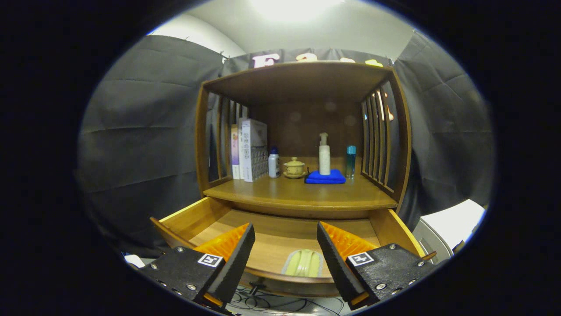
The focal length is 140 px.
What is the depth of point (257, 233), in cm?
35.0
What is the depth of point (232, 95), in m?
0.47
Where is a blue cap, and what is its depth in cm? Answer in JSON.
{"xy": [351, 149], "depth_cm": 50.3}
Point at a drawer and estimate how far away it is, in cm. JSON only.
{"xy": [285, 234], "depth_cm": 34.6}
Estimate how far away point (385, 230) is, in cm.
24.2
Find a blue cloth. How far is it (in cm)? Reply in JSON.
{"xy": [316, 179], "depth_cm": 48.1}
